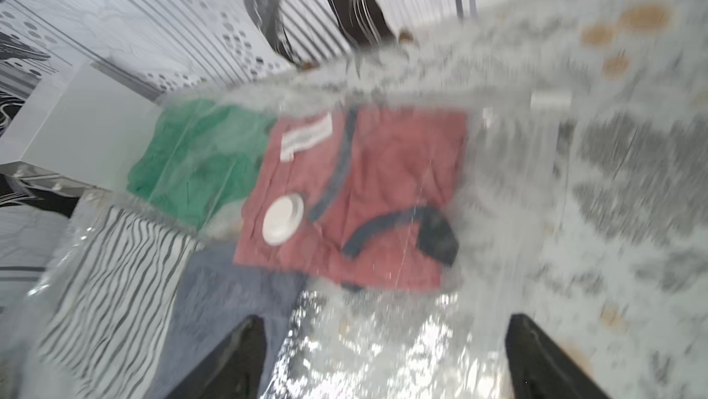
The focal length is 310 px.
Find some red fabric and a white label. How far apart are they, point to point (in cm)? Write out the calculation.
Red fabric: pixel (406, 153), depth: about 31.7 cm
White label: pixel (305, 136), depth: about 39.0 cm
Gap across the image: about 12.4 cm
Depth gap = 39.0 - 31.7 = 7.3 cm
Distance = sqrt(gap across the image^2 + depth gap^2) = sqrt(12.4^2 + 7.3^2) = 14.4 cm
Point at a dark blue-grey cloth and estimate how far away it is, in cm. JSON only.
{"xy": [226, 292], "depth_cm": 38.0}
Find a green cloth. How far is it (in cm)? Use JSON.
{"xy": [195, 171], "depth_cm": 46.4}
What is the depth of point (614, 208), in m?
0.24
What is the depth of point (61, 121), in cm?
47.3
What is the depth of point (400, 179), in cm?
30.9
